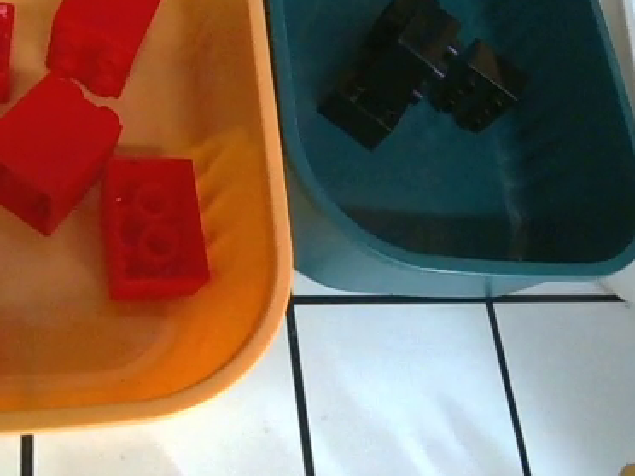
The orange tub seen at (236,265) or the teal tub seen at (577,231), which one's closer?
the orange tub

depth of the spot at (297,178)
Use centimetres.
21.9 centimetres

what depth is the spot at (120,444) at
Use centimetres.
22.5 centimetres

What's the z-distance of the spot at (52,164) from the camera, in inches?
8.5 inches

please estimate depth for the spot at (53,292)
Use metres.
0.231 metres

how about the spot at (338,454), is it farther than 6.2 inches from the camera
yes

